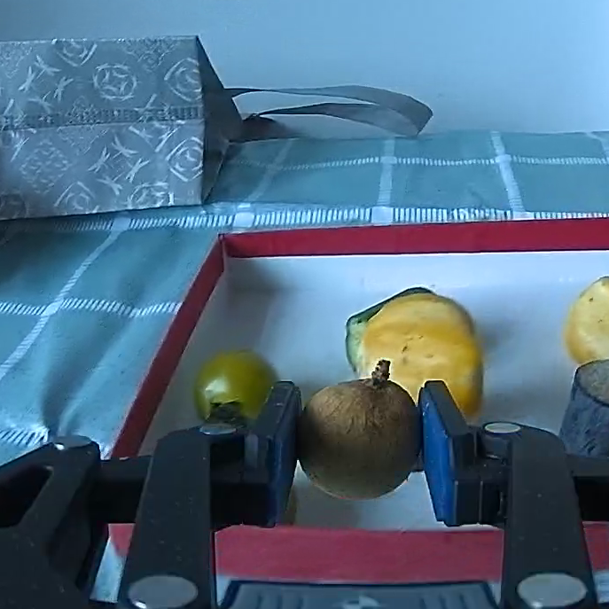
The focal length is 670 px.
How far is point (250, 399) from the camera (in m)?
0.237
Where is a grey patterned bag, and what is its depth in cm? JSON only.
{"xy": [58, 126], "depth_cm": 43.4}
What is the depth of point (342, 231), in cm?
34.4
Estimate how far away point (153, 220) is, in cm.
43.6
